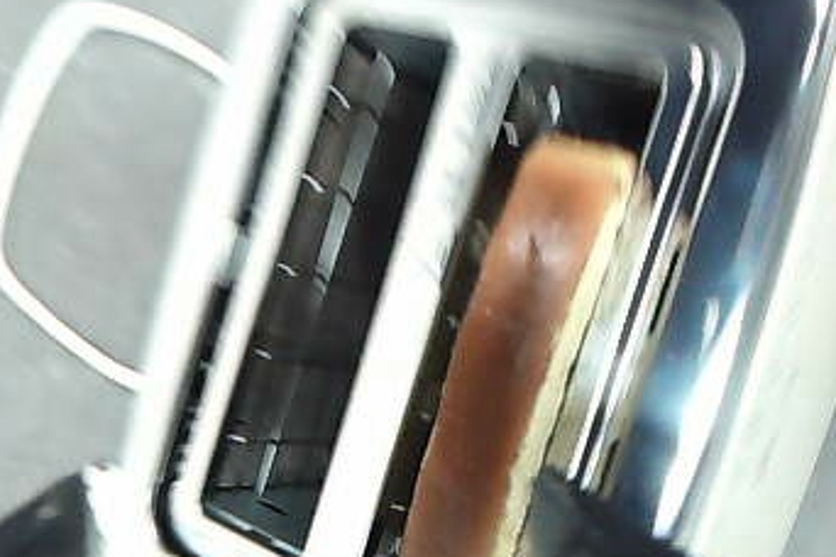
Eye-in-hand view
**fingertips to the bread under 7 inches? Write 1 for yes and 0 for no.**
1

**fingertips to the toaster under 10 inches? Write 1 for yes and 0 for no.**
1

